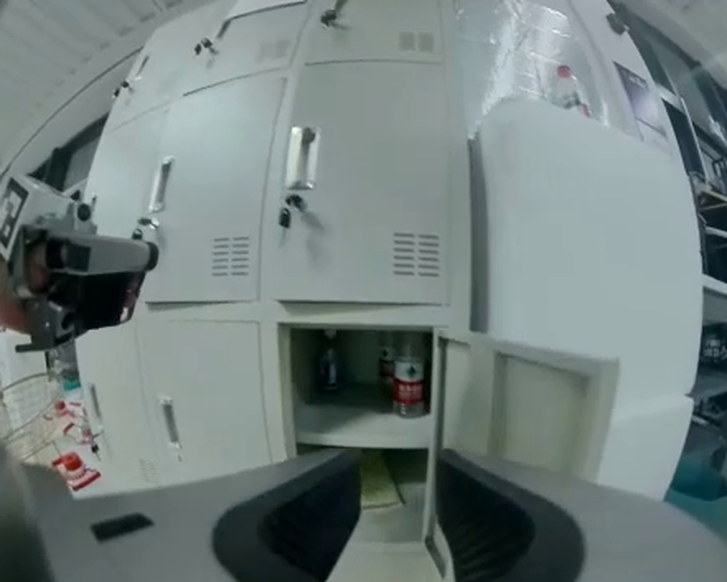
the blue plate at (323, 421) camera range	blue plate not found
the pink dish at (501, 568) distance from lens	no pink dish in this image
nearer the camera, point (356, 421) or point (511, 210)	point (511, 210)
